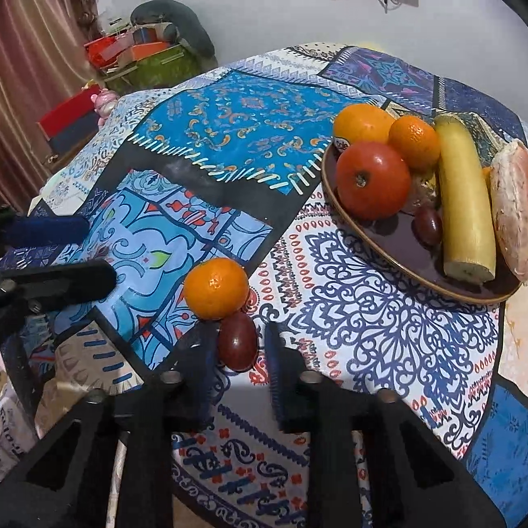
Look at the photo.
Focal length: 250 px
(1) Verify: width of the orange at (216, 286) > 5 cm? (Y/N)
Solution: N
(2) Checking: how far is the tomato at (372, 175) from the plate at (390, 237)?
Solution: 4.5 cm
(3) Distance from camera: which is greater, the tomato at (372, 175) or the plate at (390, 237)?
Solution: the plate
